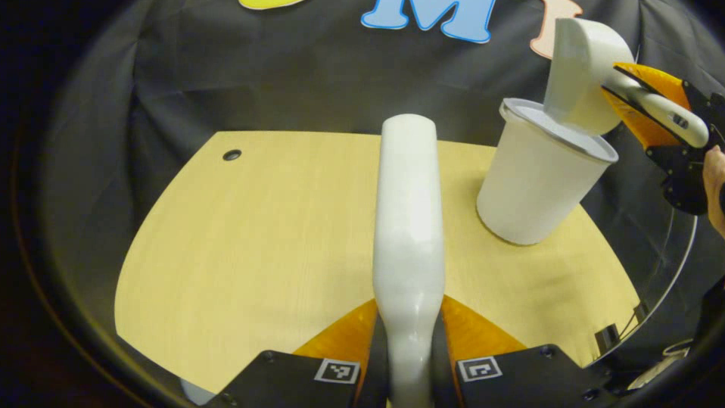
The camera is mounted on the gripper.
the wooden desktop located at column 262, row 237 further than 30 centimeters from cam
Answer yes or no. yes
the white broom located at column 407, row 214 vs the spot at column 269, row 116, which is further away the spot at column 269, row 116
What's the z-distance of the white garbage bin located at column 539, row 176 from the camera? 26.5 centimeters
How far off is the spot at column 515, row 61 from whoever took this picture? 39.7 centimeters
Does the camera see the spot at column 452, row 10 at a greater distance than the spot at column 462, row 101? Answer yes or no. no
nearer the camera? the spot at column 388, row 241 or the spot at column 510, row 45 the spot at column 388, row 241
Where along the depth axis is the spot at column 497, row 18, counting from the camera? 32.4 centimeters
